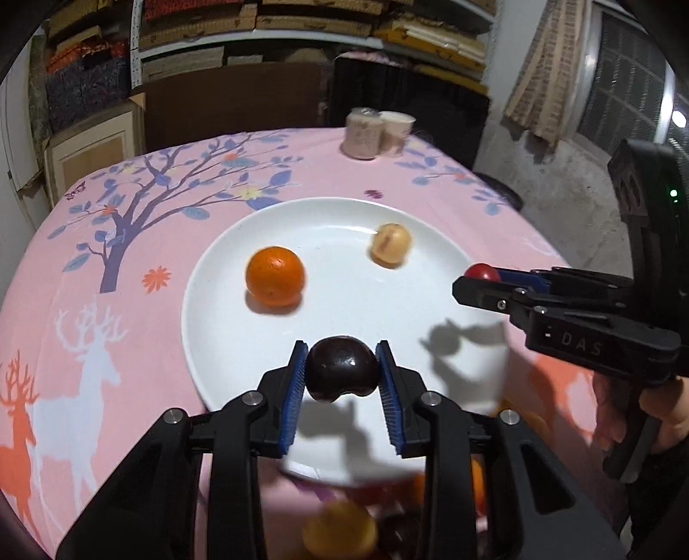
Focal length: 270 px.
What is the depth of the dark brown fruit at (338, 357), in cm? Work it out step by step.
True size ≈ 2.4 cm
Opposite edges: (335, 336), (345, 393)
Apparent size = √((345 - 335)² + (393 - 336)²) = 58 px
Depth = focal length × true size / apparent size = 270 × 2.4 / 58 = 11.2 cm
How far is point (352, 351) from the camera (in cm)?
10.6
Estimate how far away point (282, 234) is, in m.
0.252
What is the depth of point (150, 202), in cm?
29.0
